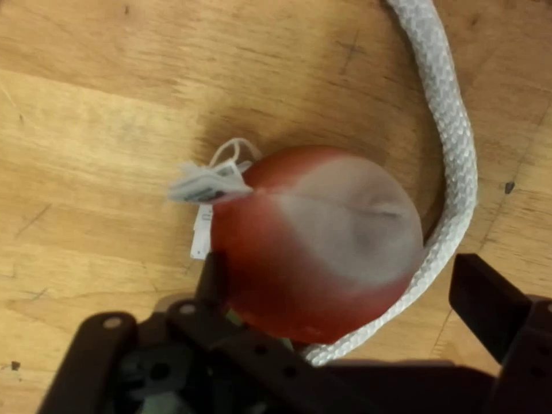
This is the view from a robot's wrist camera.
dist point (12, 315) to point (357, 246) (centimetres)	17.6
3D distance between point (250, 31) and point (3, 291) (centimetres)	17.0
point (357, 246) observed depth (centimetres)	14.8
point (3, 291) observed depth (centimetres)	20.2
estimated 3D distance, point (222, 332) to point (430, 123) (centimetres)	14.3
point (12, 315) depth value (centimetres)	20.8
